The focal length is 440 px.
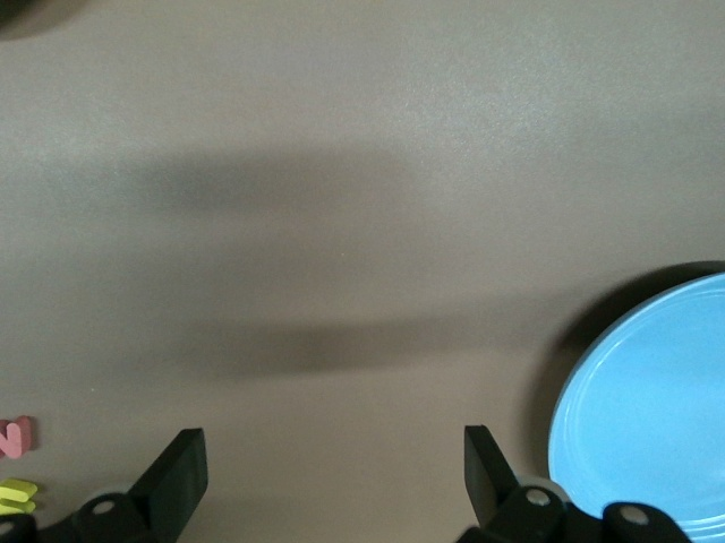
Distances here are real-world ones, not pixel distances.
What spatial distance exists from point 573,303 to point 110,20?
0.279 metres

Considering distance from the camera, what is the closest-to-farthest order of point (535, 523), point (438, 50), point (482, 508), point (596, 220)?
1. point (535, 523)
2. point (482, 508)
3. point (438, 50)
4. point (596, 220)

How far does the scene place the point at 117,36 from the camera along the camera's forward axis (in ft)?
0.692

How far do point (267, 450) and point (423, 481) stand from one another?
100 mm

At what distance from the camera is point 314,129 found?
0.222 meters

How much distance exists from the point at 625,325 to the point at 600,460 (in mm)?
101

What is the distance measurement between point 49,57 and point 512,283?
0.263 m

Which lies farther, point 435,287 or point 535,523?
point 435,287

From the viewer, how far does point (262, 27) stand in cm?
20.9

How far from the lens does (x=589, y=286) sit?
0.242 m

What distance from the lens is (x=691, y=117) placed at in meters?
0.218

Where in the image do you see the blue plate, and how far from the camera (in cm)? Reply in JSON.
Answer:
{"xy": [657, 407], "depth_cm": 25.9}

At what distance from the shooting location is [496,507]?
0.370 ft

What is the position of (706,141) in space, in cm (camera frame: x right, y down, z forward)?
(17.4, -6.7, 22.1)

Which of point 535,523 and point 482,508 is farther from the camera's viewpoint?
point 482,508

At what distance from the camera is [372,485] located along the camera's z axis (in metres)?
0.279

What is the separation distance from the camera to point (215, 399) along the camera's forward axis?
26.3cm

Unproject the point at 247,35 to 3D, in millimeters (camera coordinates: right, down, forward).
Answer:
(-57, -115, 210)
